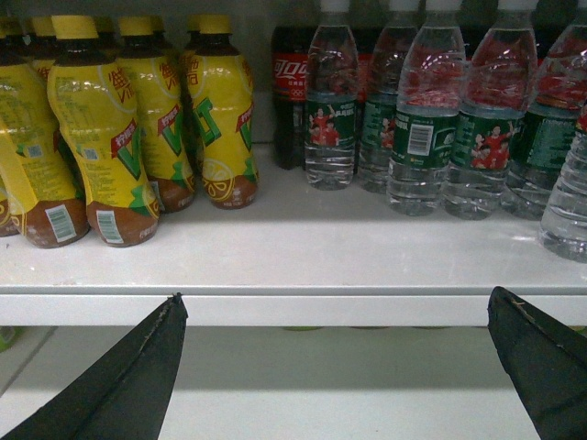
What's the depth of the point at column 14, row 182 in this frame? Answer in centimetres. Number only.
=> 33.2
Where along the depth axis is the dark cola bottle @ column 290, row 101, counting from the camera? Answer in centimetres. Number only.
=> 48.4
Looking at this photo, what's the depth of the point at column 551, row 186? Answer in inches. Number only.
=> 15.3
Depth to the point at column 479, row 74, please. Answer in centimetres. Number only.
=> 35.0
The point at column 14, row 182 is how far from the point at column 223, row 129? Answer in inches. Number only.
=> 7.7
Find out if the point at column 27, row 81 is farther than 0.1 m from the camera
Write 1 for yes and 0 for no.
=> 1
